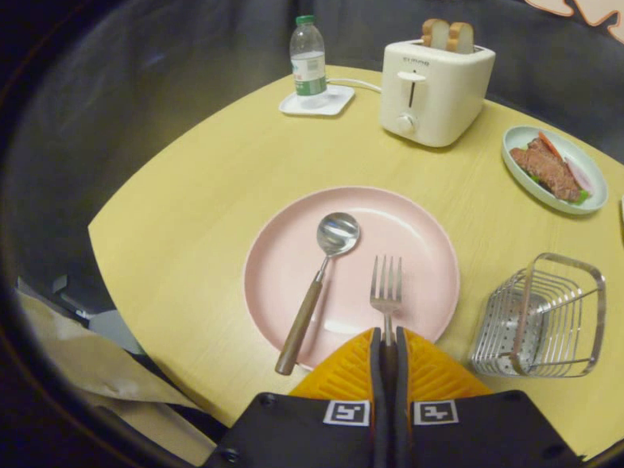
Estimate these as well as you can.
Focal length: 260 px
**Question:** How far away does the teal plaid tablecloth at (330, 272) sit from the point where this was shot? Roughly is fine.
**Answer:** I can't tell, because I don't see any teal plaid tablecloth.

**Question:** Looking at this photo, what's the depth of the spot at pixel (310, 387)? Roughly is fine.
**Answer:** It's 88 millimetres away.

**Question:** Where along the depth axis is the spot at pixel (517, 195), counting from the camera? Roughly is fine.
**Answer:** Estimated at 265 millimetres.

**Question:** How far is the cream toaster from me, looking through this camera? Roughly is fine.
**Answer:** 251 millimetres, roughly.

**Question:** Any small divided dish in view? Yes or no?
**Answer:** no

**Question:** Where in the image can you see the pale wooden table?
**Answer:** (195, 195)

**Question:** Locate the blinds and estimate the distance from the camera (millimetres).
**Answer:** I'd need a view that shows the blinds, and this one doesn't.

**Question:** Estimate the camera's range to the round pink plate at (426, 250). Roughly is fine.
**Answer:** Depth: 247 millimetres.

